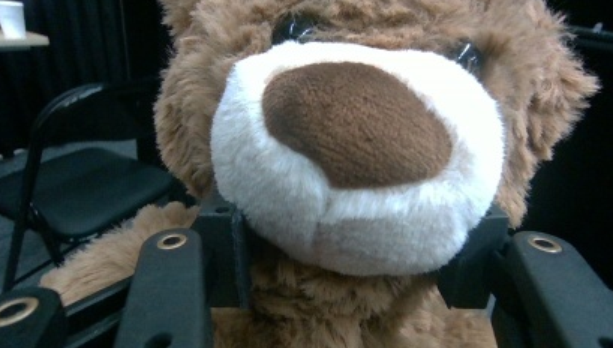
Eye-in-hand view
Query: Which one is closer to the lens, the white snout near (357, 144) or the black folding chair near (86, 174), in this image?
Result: white snout
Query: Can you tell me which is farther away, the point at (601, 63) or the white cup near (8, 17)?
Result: white cup near (8, 17)
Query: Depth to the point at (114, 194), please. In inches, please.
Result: 35.1
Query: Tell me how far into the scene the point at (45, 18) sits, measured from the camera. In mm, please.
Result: 1620
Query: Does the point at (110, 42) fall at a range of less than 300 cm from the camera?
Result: yes
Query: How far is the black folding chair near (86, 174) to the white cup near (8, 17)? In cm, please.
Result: 57.6
